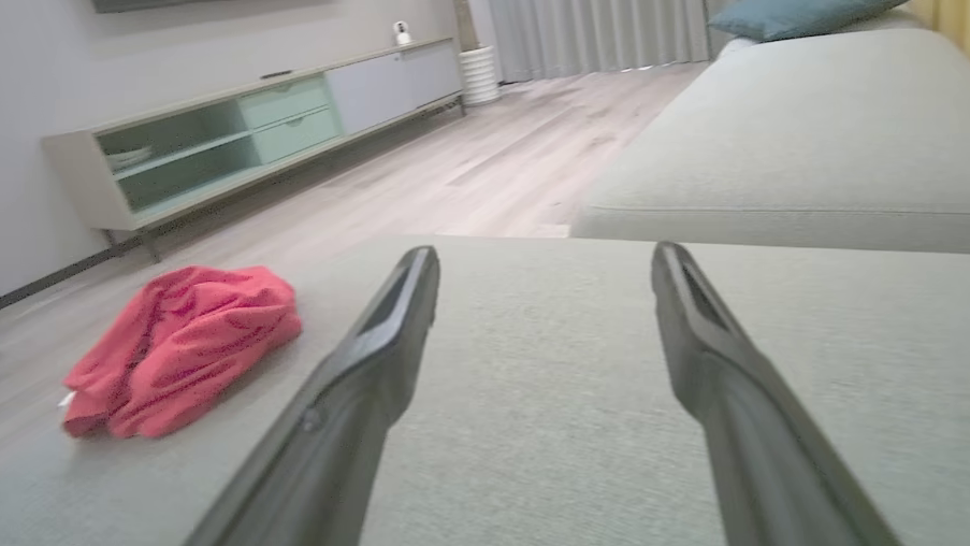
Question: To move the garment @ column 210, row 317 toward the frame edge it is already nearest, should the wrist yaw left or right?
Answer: right

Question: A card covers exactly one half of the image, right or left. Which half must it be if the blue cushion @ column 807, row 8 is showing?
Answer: left

